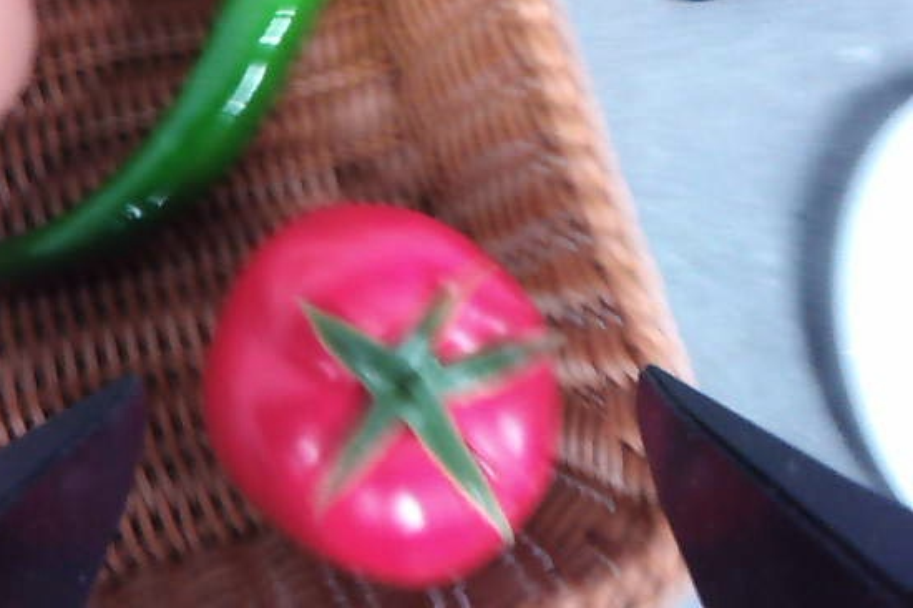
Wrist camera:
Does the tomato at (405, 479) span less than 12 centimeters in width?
Yes
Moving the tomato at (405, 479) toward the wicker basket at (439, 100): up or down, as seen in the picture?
Up
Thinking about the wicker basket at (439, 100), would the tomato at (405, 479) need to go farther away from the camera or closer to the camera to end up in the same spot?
Farther
